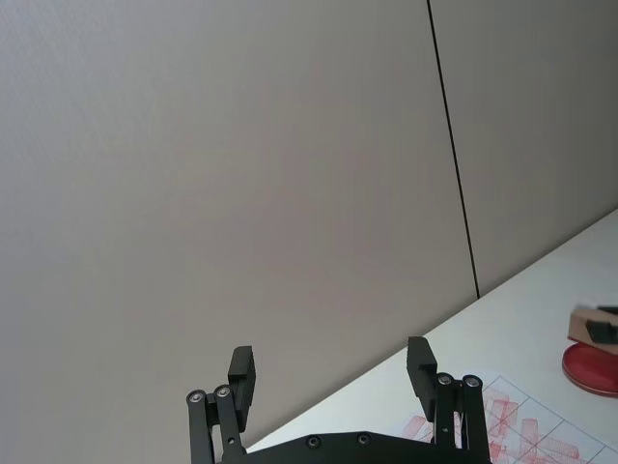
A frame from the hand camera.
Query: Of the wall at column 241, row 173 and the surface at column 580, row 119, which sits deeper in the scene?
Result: surface at column 580, row 119
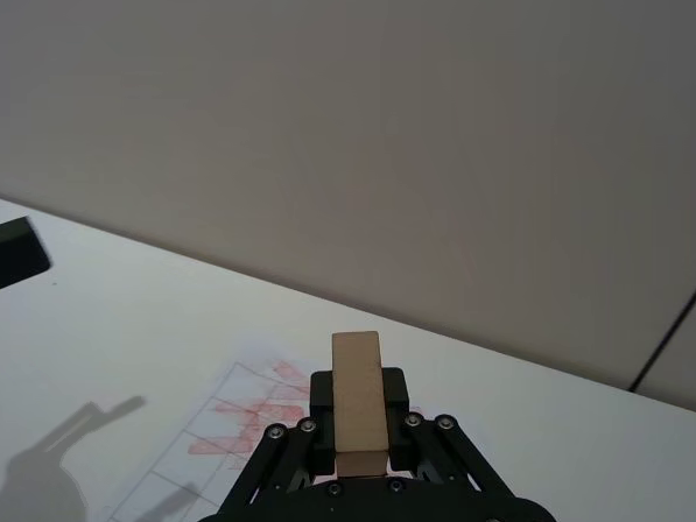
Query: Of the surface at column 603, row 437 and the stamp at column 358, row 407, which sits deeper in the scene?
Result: surface at column 603, row 437
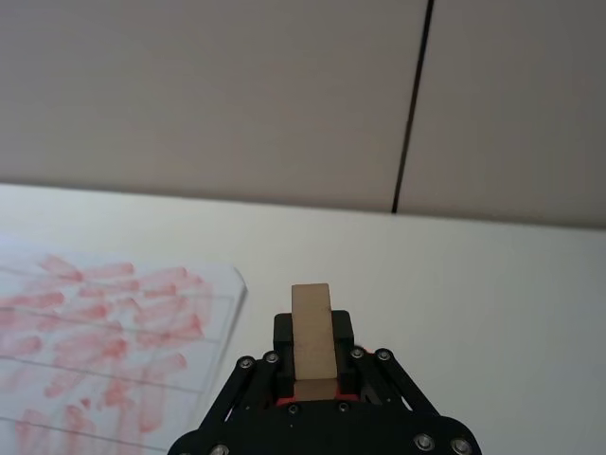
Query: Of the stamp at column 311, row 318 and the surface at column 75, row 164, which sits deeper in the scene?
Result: surface at column 75, row 164
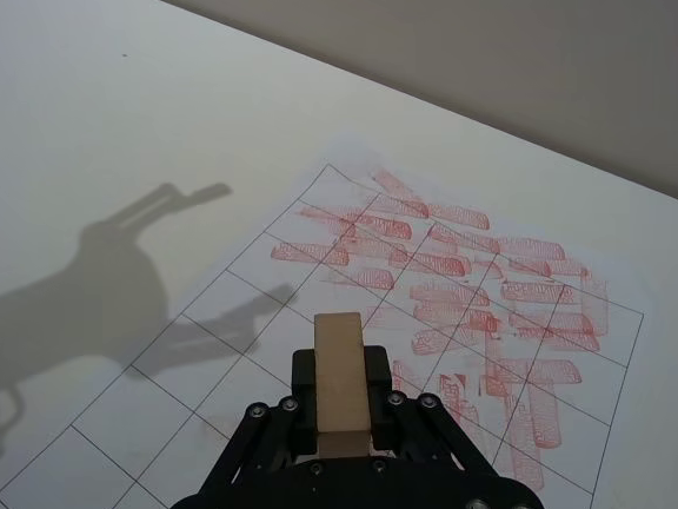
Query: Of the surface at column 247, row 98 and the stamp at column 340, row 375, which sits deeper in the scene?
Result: surface at column 247, row 98
